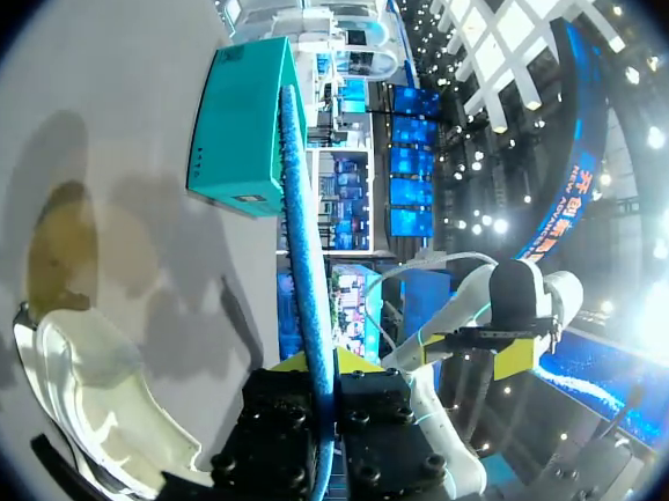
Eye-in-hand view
quick q: the point at <392, 256> farther from cam than the point at <502, 105>? True or false?
true

The point at <174, 403> — depth? Reply in plain English.
0.24 m.

Is the point at <277, 332> nearer the camera than the point at <331, 117>, or is it the reverse? Reply in plain English.
The point at <277, 332> sits closer.

Is the point at <404, 206> in excess of 13 m from the lens? True or false?
false

Estimate depth: the point at <460, 125>. Reply in plain English.
Around 4.94 m.

